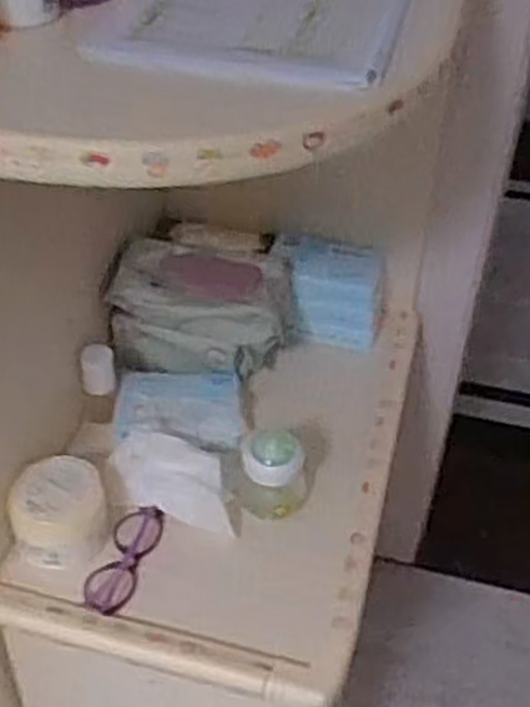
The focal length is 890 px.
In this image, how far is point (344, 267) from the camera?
42.83 inches

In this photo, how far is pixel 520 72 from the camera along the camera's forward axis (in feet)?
3.425

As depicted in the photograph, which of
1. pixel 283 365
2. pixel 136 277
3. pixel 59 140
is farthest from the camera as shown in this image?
pixel 283 365

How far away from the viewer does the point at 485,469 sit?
66.15 inches

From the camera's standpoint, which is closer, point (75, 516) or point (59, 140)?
point (59, 140)

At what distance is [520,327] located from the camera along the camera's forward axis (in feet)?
6.383

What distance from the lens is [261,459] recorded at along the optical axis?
2.965 feet

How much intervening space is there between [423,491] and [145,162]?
1049 mm

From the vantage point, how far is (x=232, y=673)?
0.810 metres

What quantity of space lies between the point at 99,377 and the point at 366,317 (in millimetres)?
342

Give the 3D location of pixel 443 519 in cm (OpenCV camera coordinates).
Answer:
(31.8, 29.5, 162.7)

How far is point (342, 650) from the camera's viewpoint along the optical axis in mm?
821

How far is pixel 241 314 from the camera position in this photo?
3.255ft

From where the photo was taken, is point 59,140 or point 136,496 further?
point 136,496

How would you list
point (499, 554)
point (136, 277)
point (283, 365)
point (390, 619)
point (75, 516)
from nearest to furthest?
point (75, 516) → point (136, 277) → point (283, 365) → point (390, 619) → point (499, 554)

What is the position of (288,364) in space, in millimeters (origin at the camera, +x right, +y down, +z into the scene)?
(29, 13, 1094)

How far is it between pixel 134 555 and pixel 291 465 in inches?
7.02

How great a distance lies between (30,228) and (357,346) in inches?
16.63

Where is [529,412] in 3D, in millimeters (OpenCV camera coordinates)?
(510, 112, 1753)

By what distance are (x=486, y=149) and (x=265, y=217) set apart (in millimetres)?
280

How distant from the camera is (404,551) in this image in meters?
1.491

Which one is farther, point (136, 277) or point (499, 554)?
point (499, 554)

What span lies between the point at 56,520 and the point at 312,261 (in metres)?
0.436
